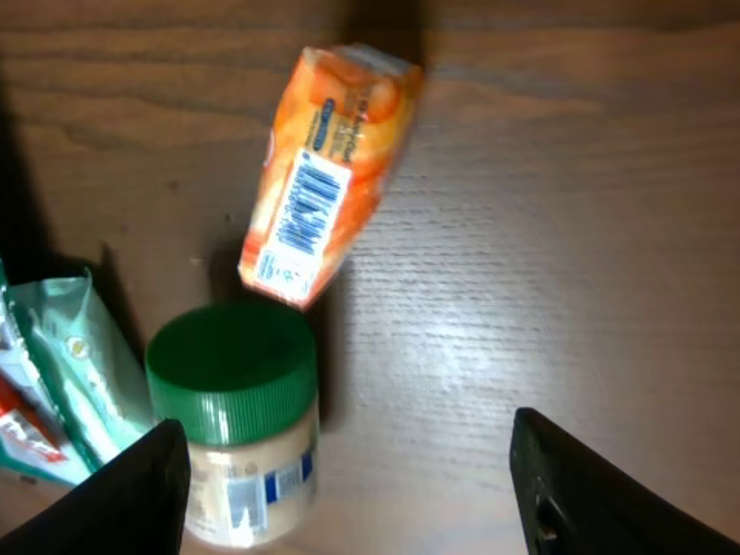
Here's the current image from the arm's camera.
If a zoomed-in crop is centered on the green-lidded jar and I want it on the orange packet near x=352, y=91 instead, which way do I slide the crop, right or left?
right
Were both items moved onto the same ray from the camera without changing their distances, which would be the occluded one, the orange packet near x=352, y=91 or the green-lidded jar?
the green-lidded jar
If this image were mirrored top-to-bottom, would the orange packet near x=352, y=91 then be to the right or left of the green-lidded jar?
right
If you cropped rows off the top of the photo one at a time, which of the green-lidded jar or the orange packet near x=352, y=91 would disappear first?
the orange packet
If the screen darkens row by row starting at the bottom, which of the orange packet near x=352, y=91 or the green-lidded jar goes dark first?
the green-lidded jar
